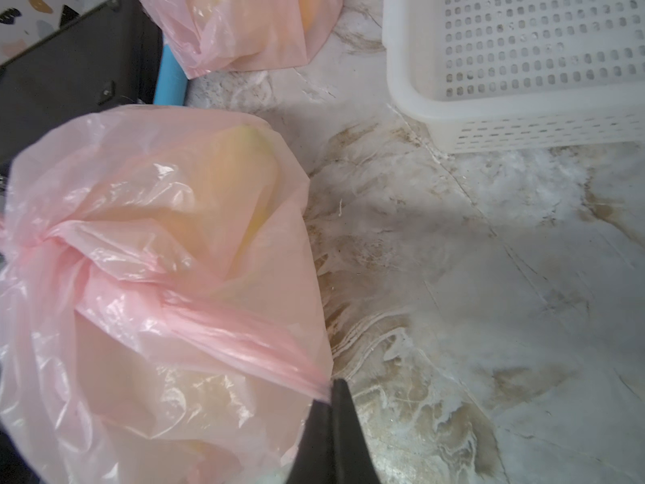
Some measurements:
Measured from the camera, the point at (316, 376) is 0.098 m away.
The real-world distance between the point at (78, 67) and the point at (614, 23) is approximately 0.618 m.
The distance between the lens and the point at (46, 380) is 0.121 m.
The Euclidean distance from the point at (348, 326) to the point at (586, 435) measures 0.180 m.
The actual distance between the point at (507, 371) and the point at (46, 380) is close to 0.275 m.
The camera sees the point at (78, 67) at a depth of 0.387 m.
The point at (507, 371) appears at a camera distance of 0.202 m.
From the lens, the point at (586, 435) is about 0.179 m away.
